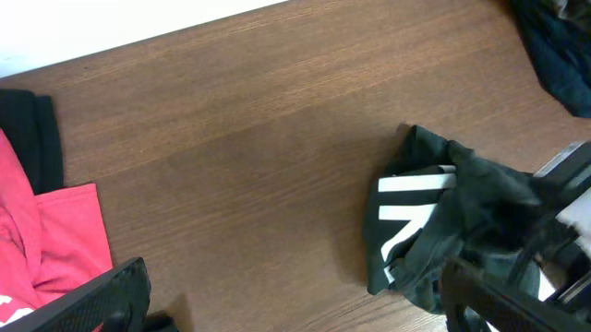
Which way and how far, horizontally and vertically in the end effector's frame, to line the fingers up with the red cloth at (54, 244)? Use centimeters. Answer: Aligning the claw with the red cloth at (54, 244) in the gripper's frame takes 25.3 cm left and 13.8 cm down.
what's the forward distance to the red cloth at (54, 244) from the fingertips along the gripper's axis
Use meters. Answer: 0.171 m from the fingertips.
